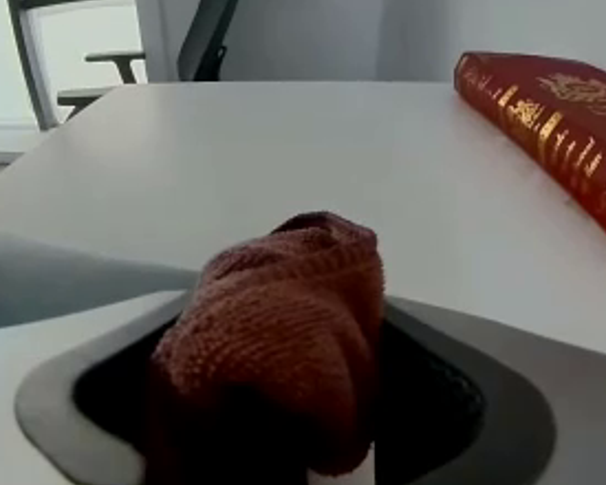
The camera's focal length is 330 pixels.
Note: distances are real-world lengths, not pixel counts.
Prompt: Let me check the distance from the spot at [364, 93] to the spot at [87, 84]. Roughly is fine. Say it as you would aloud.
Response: seventy-seven inches

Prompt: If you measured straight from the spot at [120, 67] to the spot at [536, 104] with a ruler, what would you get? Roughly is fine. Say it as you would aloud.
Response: fifty-six inches

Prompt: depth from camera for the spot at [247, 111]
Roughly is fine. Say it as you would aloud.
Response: twelve inches

